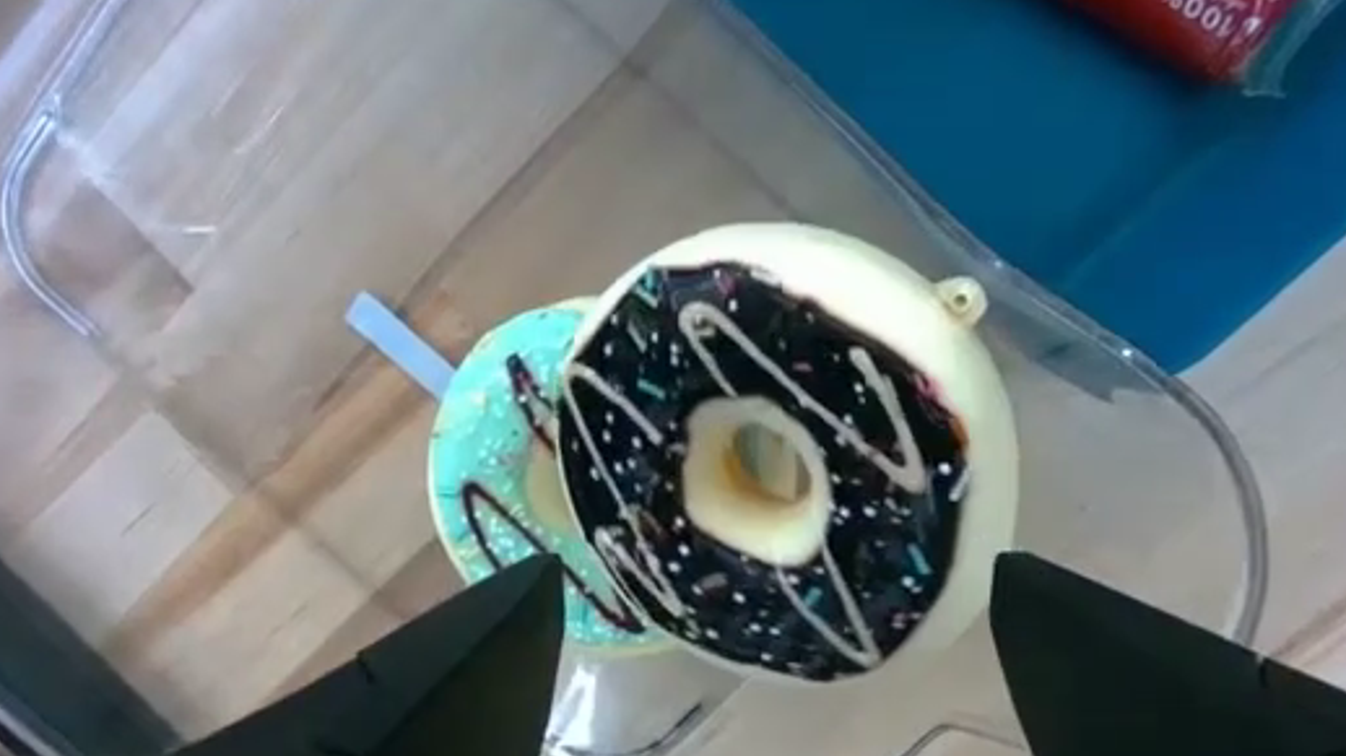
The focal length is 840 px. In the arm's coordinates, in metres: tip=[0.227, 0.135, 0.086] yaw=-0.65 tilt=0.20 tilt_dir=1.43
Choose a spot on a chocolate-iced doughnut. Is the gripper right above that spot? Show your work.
Chocolate-iced doughnut: pixel (773, 484)
Going straight down, the gripper lands at: (786, 519)
Error right in the image ≈ -0.002 m
Error up in the image ≈ 0.005 m
Image right, in the arm's axes = (cos(yaw), sin(yaw)) = (cos(-0.65), sin(-0.65)) = (0.796, -0.605)
Image up, in the arm's axes = (-sin(yaw), cos(yaw)) = (0.605, 0.796)
Move = error right × image right + error up × image up = -0.002 × (0.796, -0.605) + 0.005 × (0.605, 0.796) = (0.001, 0.005) m
Goal = tip + move = (0.227, 0.135) + (0.001, 0.005) = (0.228, 0.140) m
Length of the move = √(0.001² + 0.005²) = 0.005 m
Lined up (within 0.02 m)? 0.005 < 0.02, so yes
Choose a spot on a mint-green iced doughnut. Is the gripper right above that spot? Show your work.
Mint-green iced doughnut: pixel (500, 471)
Going straight down, the gripper lands at: (786, 519)
Error right in the image ≈ -0.062 m
Error up in the image ≈ -0.001 m
Image right, in the arm's axes = (cos(yaw), sin(yaw)) = (cos(-0.65), sin(-0.65)) = (0.796, -0.605)
Image up, in the arm's axes = (-sin(yaw), cos(yaw)) = (0.605, 0.796)
Move = error right × image right + error up × image up = -0.062 × (0.796, -0.605) + (-0.001) × (0.605, 0.796) = (-0.050, 0.037) m
Goal = tip + move = (0.227, 0.135) + (-0.050, 0.037) = (0.177, 0.172) m
Length of the move = √((-0.050)² + 0.037²) = 0.062 m
Lined up (within 0.02 m)? 0.062 ≥ 0.02, so no
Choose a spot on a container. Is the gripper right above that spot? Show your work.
Container: pixel (128, 196)
Going straight down, the gripper lands at: (786, 519)
Error right in the image ≈ -0.168 m
Error up in the image ≈ 0.063 m
Image right, in the arm's axes = (cos(yaw), sin(yaw)) = (cos(-0.65), sin(-0.65)) = (0.796, -0.605)
Image up, in the arm's axes = (-sin(yaw), cos(yaw)) = (0.605, 0.796)
Move = error right × image right + error up × image up = -0.168 × (0.796, -0.605) + 0.063 × (0.605, 0.796) = (-0.096, 0.152) m
Goal = tip + move = (0.227, 0.135) + (-0.096, 0.152) = (0.131, 0.287) m
Length of the move = √((-0.096)² + 0.152²) = 0.180 m
Lined up (within 0.02 m)? 0.180 ≥ 0.02, so no
